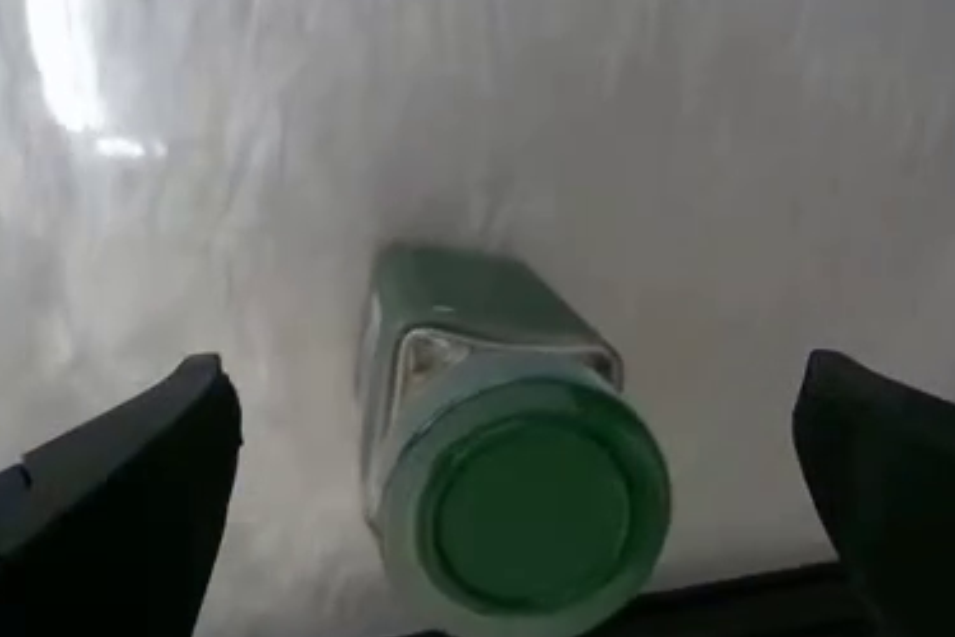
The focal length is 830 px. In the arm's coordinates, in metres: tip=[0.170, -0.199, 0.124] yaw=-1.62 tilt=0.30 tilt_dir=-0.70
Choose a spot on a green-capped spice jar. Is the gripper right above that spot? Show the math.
Green-capped spice jar: at (508, 465)
Spot straight below the gripper: (463, 347)
Offset right in the picture ≈ 0.006 m
Offset up in the picture ≈ -0.019 m
Picture right, in the arm's axes = (cos(yaw), sin(yaw)) = (cos(-1.62), sin(-1.62)) = (-0.049, -0.999)
Picture up, in the arm's axes = (-sin(yaw), cos(yaw)) = (0.999, -0.049)
Move = offset right × picture right + offset up × picture up = 0.006 × (-0.049, -0.999) + (-0.019) × (0.999, -0.049) = (-0.019, -0.005) m
Goal = tip + move = (0.170, -0.199) + (-0.019, -0.005) = (0.151, -0.204) m
Length of the move = √((-0.019)² + (-0.005)²) = 0.01965 m
Lined up (within 0.02 m)? 0.01965 < 0.02, so yes
